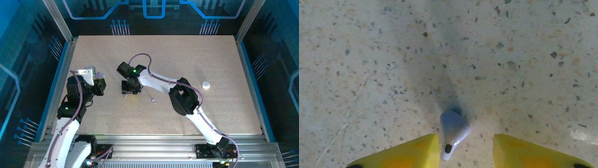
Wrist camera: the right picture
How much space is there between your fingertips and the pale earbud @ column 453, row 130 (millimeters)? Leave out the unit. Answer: 8
